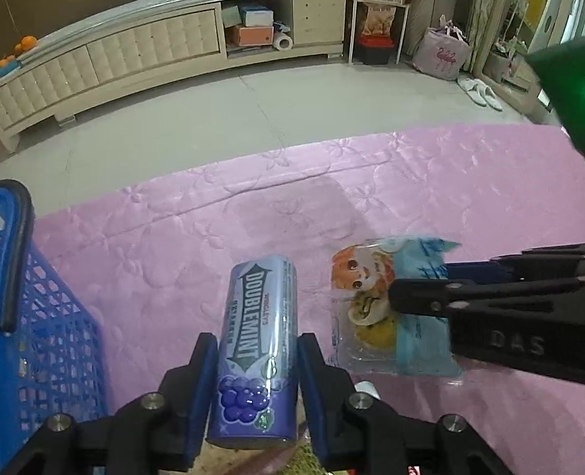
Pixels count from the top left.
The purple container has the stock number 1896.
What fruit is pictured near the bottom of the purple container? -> Grapes
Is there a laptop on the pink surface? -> No, there is no laptop on the pink surface.
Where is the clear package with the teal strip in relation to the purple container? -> The clear package is to the right of the purple container.
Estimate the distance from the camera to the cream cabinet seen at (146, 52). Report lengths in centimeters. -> 103.2 centimeters
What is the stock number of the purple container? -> The stock number of the purple container is 1896.
